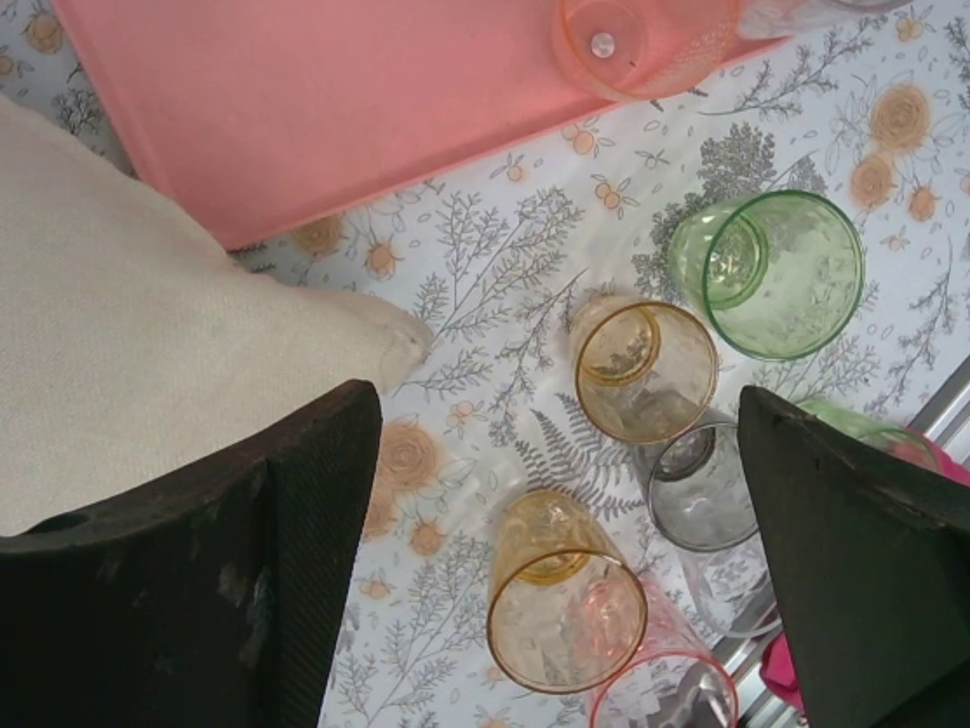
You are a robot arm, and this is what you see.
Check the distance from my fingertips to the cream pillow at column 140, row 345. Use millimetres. 191 mm
